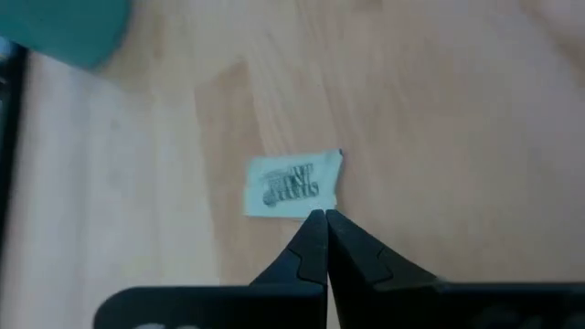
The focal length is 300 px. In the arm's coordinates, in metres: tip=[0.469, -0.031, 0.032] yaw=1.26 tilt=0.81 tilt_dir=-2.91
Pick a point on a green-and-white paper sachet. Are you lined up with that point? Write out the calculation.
Green-and-white paper sachet: at (291, 183)
Spot straight below the gripper: (352, 229)
Gap right in the picture ≈ -0.033 m
Gap up in the picture ≈ 0.026 m
Picture right, in the arm's axes = (cos(yaw), sin(yaw)) = (cos(1.26), sin(1.26)) = (0.306, 0.952)
Picture up, in the arm's axes = (-sin(yaw), cos(yaw)) = (-0.952, 0.306)
Move = gap right · picture right + gap up · picture up = -0.033 · (0.306, 0.952) + 0.026 · (-0.952, 0.306) = (-0.035, -0.023) m
Goal = tip + move = (0.469, -0.031) + (-0.035, -0.023) = (0.434, -0.054) m
Distance to move = √((-0.035)² + (-0.023)²) = 0.042 m
Lined up (within 0.02 m)? 0.042 ≥ 0.02, so no
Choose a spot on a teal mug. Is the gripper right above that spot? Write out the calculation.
Teal mug: at (69, 28)
Spot straight below the gripper: (352, 229)
Gap right in the picture ≈ -0.243 m
Gap up in the picture ≈ 0.191 m
Picture right, in the arm's axes = (cos(yaw), sin(yaw)) = (cos(1.26), sin(1.26)) = (0.306, 0.952)
Picture up, in the arm's axes = (-sin(yaw), cos(yaw)) = (-0.952, 0.306)
Move = gap right · picture right + gap up · picture up = -0.243 · (0.306, 0.952) + 0.191 · (-0.952, 0.306) = (-0.256, -0.173) m
Goal = tip + move = (0.469, -0.031) + (-0.256, -0.173) = (0.213, -0.204) m
Distance to move = √((-0.256)² + (-0.173)²) = 0.309 m
Lined up (within 0.02 m)? 0.309 ≥ 0.02, so no
